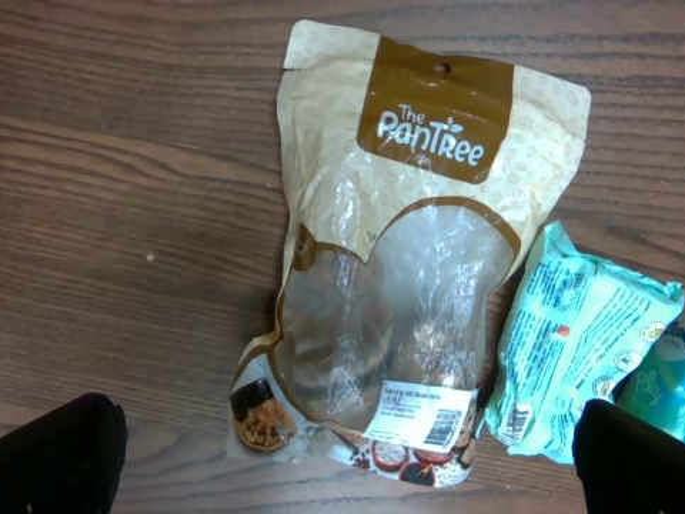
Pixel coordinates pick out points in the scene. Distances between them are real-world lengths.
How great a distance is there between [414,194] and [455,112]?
0.140 feet

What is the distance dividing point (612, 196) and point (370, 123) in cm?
14.1

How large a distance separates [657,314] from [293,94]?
0.20 metres

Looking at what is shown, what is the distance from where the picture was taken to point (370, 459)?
0.804 feet

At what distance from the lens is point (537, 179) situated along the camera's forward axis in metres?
0.23

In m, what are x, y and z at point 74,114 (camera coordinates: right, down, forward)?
(-0.139, -0.074, 0.240)

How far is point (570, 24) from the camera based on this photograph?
0.23 metres

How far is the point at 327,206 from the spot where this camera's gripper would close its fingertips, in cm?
13.1

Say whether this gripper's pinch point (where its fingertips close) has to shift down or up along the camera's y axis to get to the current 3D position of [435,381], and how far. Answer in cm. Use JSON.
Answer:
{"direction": "down", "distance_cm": 2.8}

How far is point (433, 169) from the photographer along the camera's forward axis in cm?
21.9

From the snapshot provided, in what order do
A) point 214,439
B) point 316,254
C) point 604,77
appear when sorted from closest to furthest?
point 316,254 → point 604,77 → point 214,439

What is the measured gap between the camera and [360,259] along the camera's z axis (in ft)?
0.71

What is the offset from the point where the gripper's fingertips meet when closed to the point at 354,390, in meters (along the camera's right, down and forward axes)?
(0.007, 0.030, 0.127)

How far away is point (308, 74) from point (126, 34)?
0.10m

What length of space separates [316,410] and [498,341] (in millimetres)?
103

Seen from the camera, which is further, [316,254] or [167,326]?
[167,326]

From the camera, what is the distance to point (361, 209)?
0.704 ft

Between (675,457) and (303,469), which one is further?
(303,469)

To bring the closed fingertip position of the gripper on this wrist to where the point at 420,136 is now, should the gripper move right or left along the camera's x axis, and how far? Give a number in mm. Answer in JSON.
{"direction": "right", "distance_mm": 37}

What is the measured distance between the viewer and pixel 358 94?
0.705ft

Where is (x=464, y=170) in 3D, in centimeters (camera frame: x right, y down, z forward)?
(5.8, -4.1, 22.2)

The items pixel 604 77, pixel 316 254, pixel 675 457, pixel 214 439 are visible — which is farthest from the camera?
pixel 214 439

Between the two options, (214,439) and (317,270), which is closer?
(317,270)

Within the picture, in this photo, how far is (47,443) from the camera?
2.96 inches

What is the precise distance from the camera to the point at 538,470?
0.903 ft

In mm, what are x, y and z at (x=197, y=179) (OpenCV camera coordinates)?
(-77, -41, 245)

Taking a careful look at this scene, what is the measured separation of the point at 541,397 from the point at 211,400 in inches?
7.07
